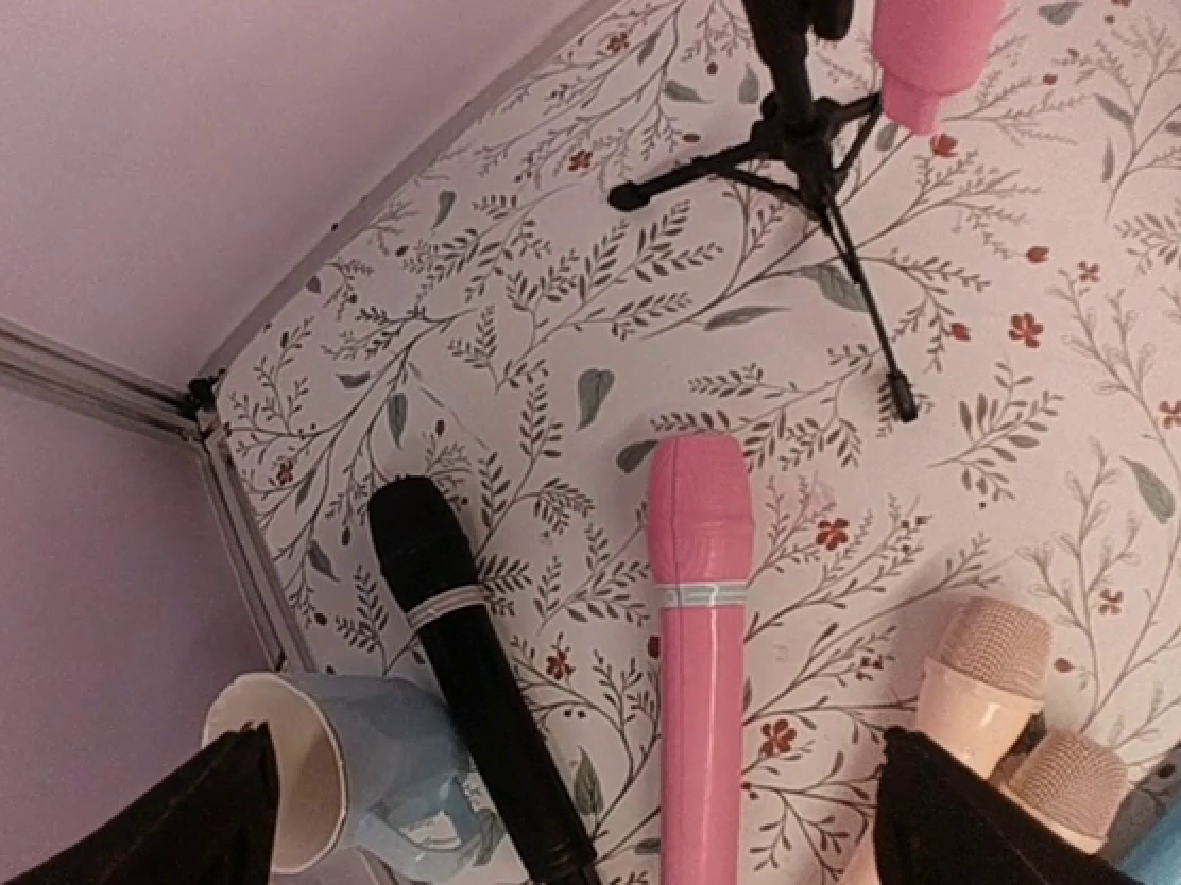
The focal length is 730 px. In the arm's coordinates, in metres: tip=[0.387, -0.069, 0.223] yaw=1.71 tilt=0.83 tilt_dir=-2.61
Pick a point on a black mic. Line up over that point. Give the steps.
Black mic: pixel (470, 682)
Spot straight below the gripper: (773, 682)
Gap right in the picture ≈ -0.128 m
Gap up in the picture ≈ 0.002 m
Picture right, in the arm's axes = (cos(yaw), sin(yaw)) = (cos(1.71), sin(1.71)) = (-0.139, 0.990)
Picture up, in the arm's axes = (-sin(yaw), cos(yaw)) = (-0.990, -0.139)
Move = gap right · picture right + gap up · picture up = -0.128 · (-0.139, 0.990) + 0.002 · (-0.990, -0.139) = (0.016, -0.127) m
New position = tip + move = (0.387, -0.069) + (0.016, -0.127) = (0.403, -0.196) m
Distance to move = √(0.016² + (-0.127)²) = 0.128 m
Already lined up (within 0.02 m)? 0.128 ≥ 0.02, so no
